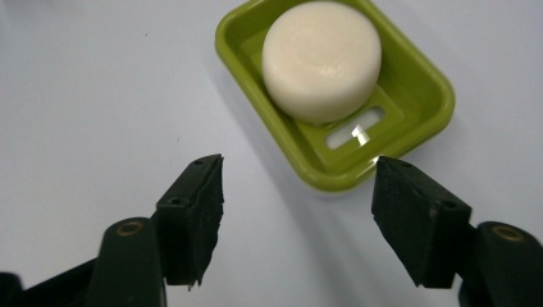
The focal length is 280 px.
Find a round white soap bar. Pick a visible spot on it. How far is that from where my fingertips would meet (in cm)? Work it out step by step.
Where the fingertips would meet: at (293, 169), depth ≈ 11.2 cm
Round white soap bar: at (322, 49), depth ≈ 14.3 cm
Ahead = object depth - fingertip depth = 14.3 - 11.2 = 3.1 cm
Right of the fingertips ≈ 1.7 cm
Down from the fingertips ≈ -6.0 cm
Total distance = sqrt(ahead^2 + right^2 + down^2) = sqrt(3.1^2 + 1.7^2 + (-6.0)^2) = 7.0 cm
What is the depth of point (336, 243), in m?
0.160
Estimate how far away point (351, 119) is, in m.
0.174
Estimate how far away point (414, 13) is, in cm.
19.8
